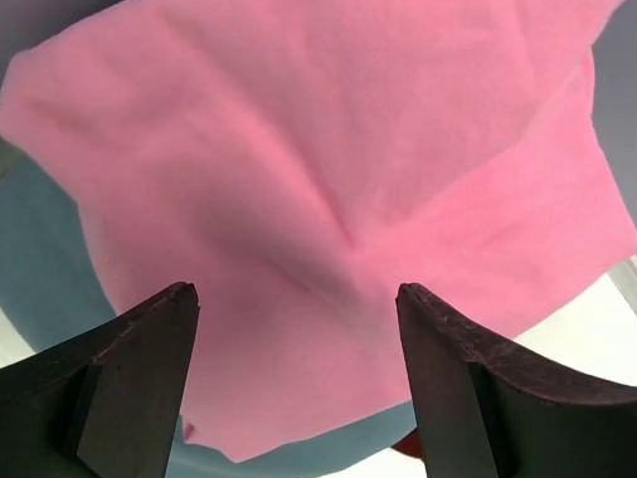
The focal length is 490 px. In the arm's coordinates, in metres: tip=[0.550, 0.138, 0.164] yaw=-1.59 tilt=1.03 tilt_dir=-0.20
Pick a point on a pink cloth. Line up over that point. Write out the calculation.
Pink cloth: at (310, 126)
Going straight down, the gripper lands at: (277, 295)
Gap right in the picture ≈ 0.004 m
Gap up in the picture ≈ 0.053 m
Picture right, in the arm's axes = (cos(yaw), sin(yaw)) = (cos(-1.59), sin(-1.59)) = (-0.019, -1.000)
Picture up, in the arm's axes = (-sin(yaw), cos(yaw)) = (1.000, -0.019)
Move = gap right × picture right + gap up × picture up = 0.004 × (-0.019, -1.000) + 0.053 × (1.000, -0.019) = (0.053, -0.005) m
Target = tip + move = (0.550, 0.138) + (0.053, -0.005) = (0.603, 0.133) m
Distance to move = √(0.053² + (-0.005)²) = 0.053 m
Lined up to begin with (within 0.02 m)? 0.053 ≥ 0.02, so no
